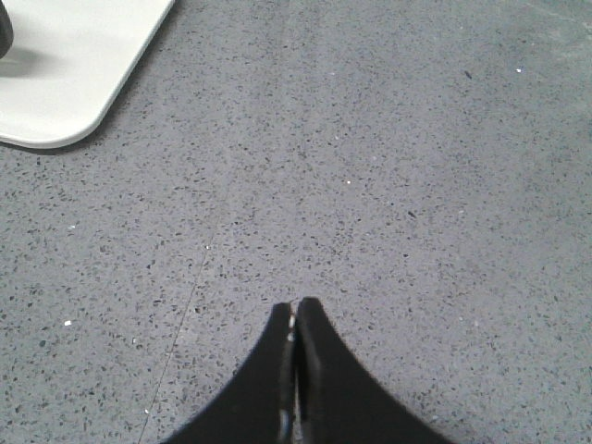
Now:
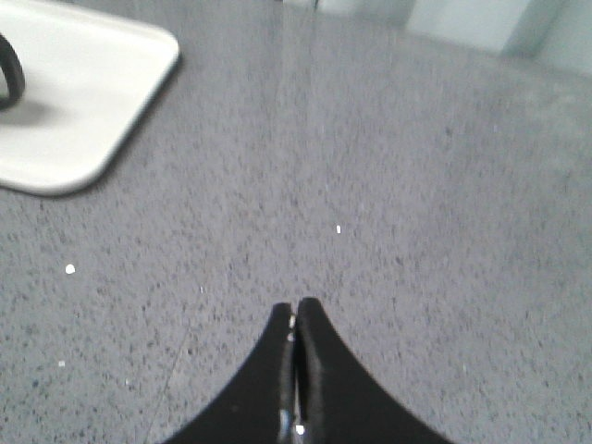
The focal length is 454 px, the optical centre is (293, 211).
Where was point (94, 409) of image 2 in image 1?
[103, 368]
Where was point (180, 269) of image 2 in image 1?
[185, 226]
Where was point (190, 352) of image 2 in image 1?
[197, 310]
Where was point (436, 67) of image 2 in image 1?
[455, 3]
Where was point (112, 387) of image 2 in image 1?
[119, 345]
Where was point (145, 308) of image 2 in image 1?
[150, 266]
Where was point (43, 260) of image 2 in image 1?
[44, 218]
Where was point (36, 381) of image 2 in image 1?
[43, 341]
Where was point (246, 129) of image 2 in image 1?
[251, 76]
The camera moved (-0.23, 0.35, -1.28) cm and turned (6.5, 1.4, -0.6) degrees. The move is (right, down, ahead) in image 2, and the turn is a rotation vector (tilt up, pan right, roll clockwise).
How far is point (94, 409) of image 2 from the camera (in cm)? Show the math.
In image 1: (103, 368)
Lens distortion: small
Without the rotation = (103, 368) rotated by (-6.5, -1.4, 0.6) degrees = (78, 428)
Parallax in y = 428 - 409 = 19 px
Pixels from centre = 428 - 211 = 217 px
Depth = (focal length × move down - pixels from centre × move ahead) / parallax = (454 × 0.35 - 217 × (-1.28)) / 19 = (158.9 - (-277.76)) / 19 = 436.66 / 19 = 23.0 cm
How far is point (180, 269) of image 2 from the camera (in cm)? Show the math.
In image 1: (185, 226)
Lens distortion: small
Without the rotation = (185, 226) rotated by (-6.5, -1.4, 0.6) degrees = (172, 277)
Parallax in x = 172 - 180 = -8 px, too small to triangulate
Depth by eye ≈ 28.3 cm
